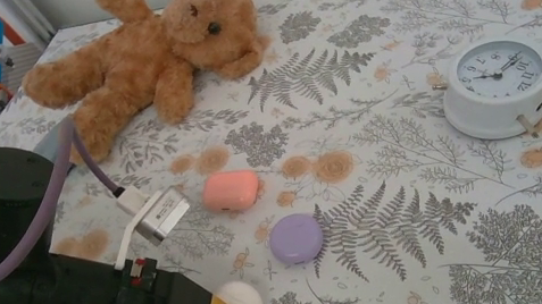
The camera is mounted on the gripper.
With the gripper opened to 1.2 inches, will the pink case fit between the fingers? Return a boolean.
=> False
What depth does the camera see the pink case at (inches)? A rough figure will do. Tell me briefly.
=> 18 inches or so.
